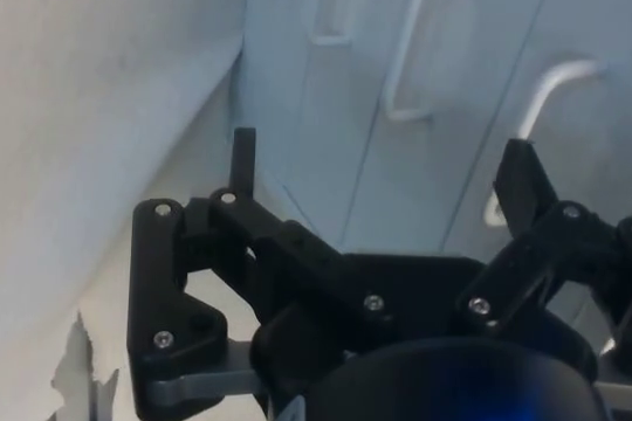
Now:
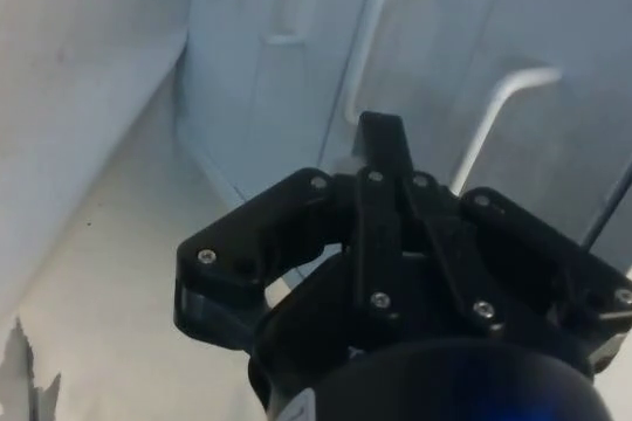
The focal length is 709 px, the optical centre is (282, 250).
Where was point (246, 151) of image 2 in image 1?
[297, 151]
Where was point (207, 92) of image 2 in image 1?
[261, 95]
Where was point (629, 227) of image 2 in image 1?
out of view
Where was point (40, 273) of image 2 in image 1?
[100, 270]
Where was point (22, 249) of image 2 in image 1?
[83, 247]
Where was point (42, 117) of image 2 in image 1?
[103, 119]
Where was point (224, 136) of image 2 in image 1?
[276, 137]
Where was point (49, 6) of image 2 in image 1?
[111, 12]
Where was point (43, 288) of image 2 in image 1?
[103, 285]
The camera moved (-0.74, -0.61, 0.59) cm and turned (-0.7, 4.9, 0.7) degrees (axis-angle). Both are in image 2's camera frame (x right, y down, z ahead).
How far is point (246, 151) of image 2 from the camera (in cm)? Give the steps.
Same point in image 1: (297, 151)
Lens distortion: small
Corrected for the turn = (297, 151) rotated by (0.7, -4.9, -0.7) degrees = (235, 142)
Shift in x = 235 - 246 = -11 px
Pixels from centre = 235 - 282 = -47 px
Depth = (focal length * move right - pixels from centre * move ahead) / shift = (709 * (-0.74) - (-47) * 0.59) / (-11) = (-524.66 - (-27.73)) / (-11) = -496.93 / (-11) = 45.2 cm
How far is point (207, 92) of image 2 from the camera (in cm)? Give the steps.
Same point in image 1: (261, 95)
Lens distortion: small
Corrected for the turn = (261, 95) rotated by (0.7, -4.9, -0.7) degrees = (198, 86)
Shift in x = 198 - 207 = -9 px, too small to triangulate
Estimated depth ~ 48.3 cm
